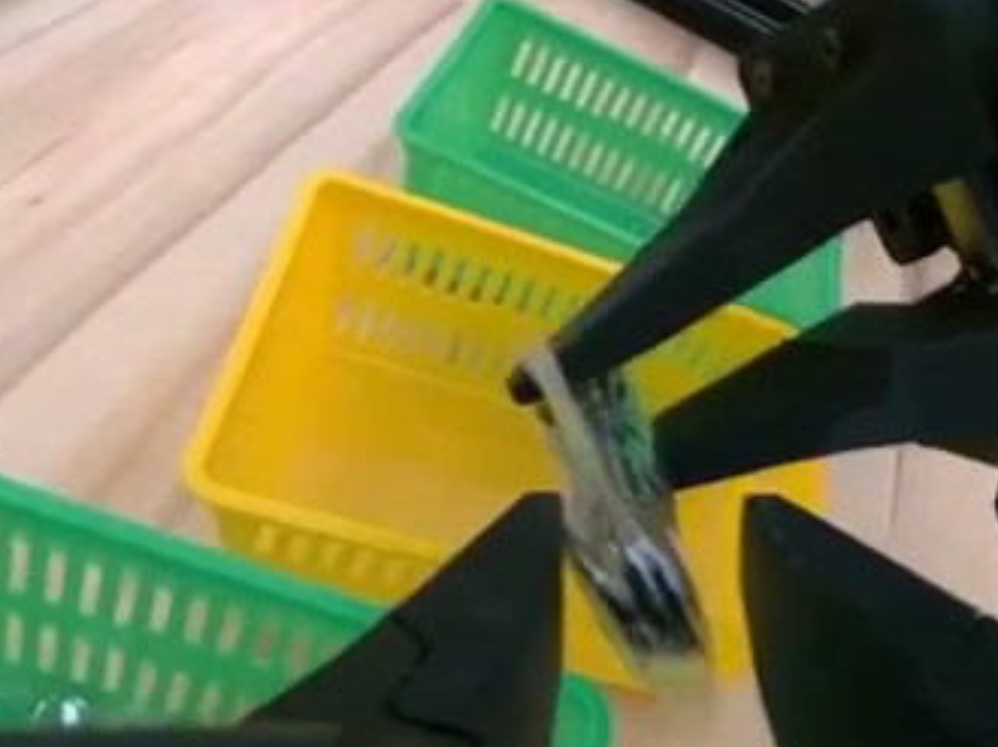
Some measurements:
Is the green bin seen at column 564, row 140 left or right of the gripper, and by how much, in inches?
left by 0.5 in
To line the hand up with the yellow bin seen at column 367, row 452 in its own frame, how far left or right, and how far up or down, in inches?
left by 2.7 in, down by 2.4 in
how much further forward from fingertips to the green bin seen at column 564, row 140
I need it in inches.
12.1 in
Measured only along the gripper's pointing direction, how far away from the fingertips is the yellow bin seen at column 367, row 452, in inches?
6.3 in
